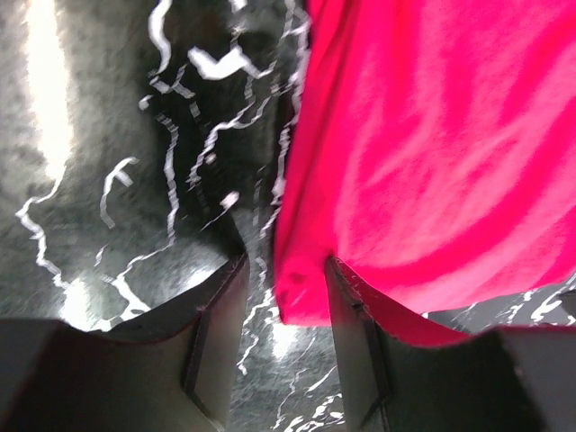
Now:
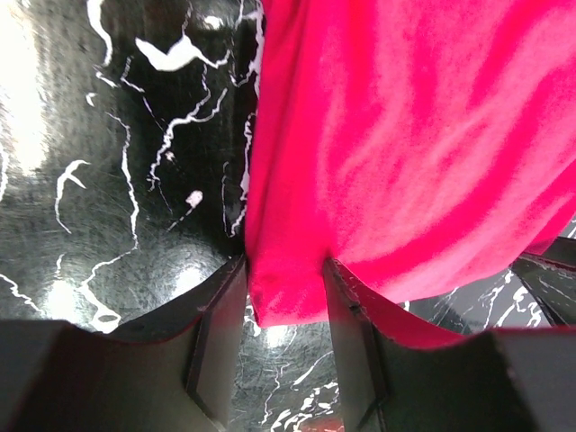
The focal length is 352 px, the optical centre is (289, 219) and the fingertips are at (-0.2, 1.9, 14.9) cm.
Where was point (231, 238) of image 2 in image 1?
[260, 239]
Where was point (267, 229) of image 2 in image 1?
[299, 229]
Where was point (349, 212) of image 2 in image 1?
[379, 219]
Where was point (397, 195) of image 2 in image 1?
[425, 205]
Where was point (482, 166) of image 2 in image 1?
[510, 181]
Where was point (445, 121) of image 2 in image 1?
[477, 135]
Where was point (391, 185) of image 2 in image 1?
[421, 195]
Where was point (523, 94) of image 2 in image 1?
[552, 113]
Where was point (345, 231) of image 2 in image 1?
[372, 238]
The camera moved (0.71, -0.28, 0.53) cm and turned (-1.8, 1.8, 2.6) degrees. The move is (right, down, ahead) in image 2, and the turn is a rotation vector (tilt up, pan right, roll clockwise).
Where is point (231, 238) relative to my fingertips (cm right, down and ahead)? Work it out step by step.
Match in image 1: (260, 239)
Lens distortion: small
Corrected for the turn = (260, 239) rotated by (1.8, -1.8, -2.6) degrees = (250, 230)
Shift in x = 250 - 231 = 19 px
Pixels from centre = 250 - 289 = -39 px
Depth = (focal length * move right - pixels from centre * move ahead) / shift = (352 * 0.71 - (-39) * 0.53) / 19 = (249.92 - (-20.67)) / 19 = 270.59 / 19 = 14.2 cm
Right of the camera = (x - centre x) * depth / focal length = (231 - 289) * 14.2 / 352 = -2.3 cm
Down from the camera = (y - centre y) * depth / focal length = (238 - 219) * 14.2 / 352 = 0.8 cm
Offset = (right, down, depth) - fingertips = (-2.3, 0.8, 14.2) - (-0.2, 1.9, 14.9) = (-2.1, -1.1, -0.7) cm
Between the fingers? maybe
